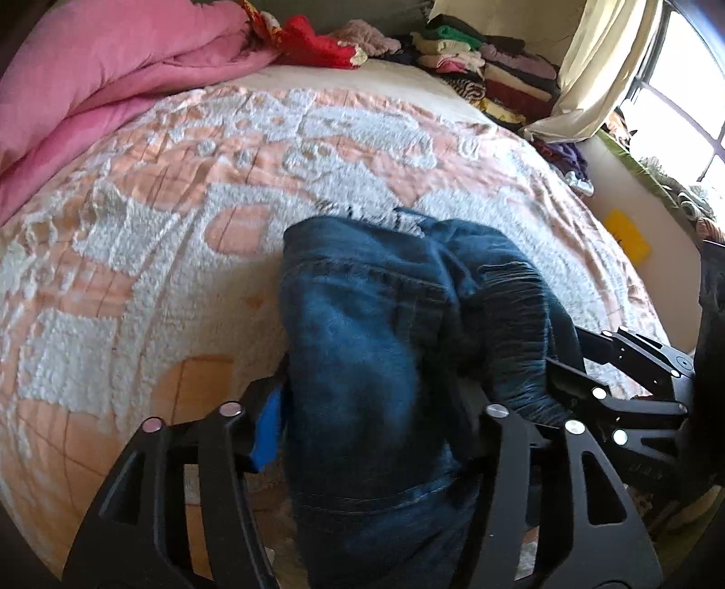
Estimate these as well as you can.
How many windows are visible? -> One window
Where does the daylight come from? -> The upper right
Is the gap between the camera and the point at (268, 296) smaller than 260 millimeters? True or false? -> true
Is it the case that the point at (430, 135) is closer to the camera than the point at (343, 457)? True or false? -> false
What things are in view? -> A bed with a patterned cover, blue denim clothing, black gripper parts, pink bedding, a pile of folded clothes, a curtain and a window.
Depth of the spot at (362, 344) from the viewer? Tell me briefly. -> Somewhere near 106 millimeters.
